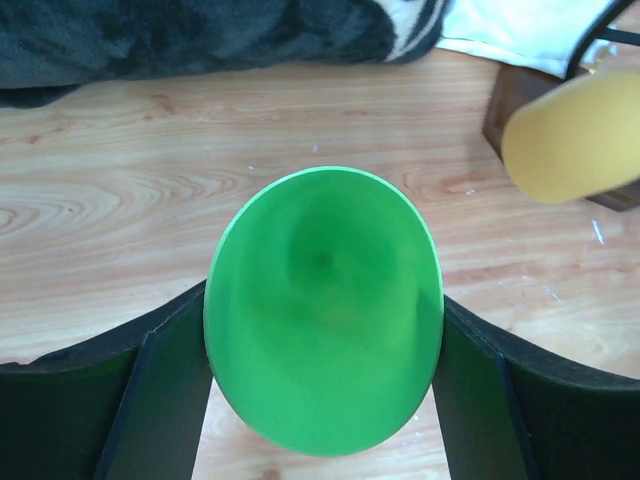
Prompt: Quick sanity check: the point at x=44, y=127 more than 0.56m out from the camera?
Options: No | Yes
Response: No

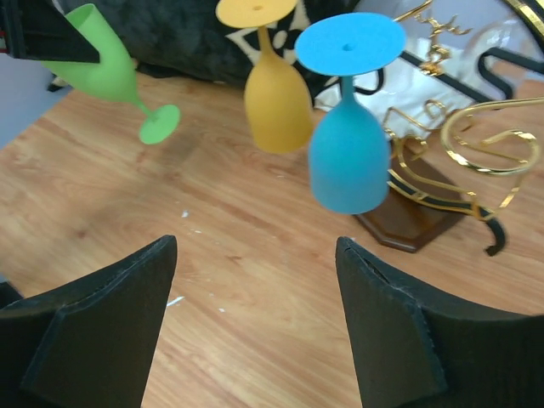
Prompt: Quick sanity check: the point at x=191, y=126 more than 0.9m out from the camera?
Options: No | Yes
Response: No

